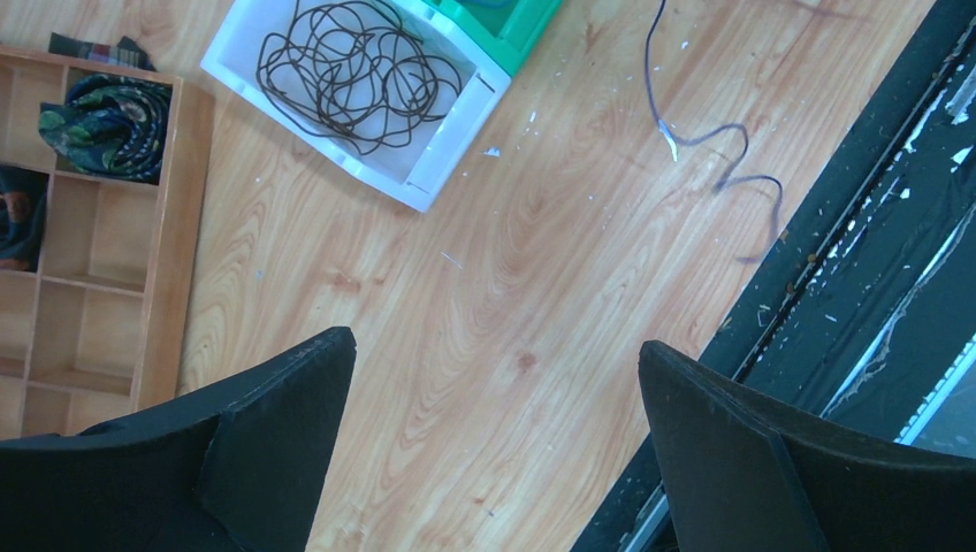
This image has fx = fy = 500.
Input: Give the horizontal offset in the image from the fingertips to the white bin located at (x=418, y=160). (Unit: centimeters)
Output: left: 6.1 centimetres
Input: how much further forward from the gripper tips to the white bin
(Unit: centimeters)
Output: 22.0 centimetres
